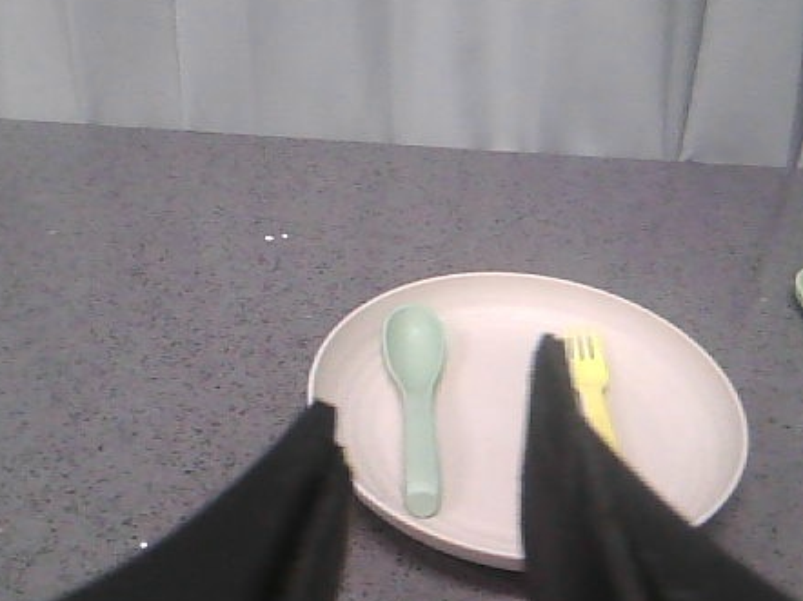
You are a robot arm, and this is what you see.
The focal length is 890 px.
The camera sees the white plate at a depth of 47.9 cm.
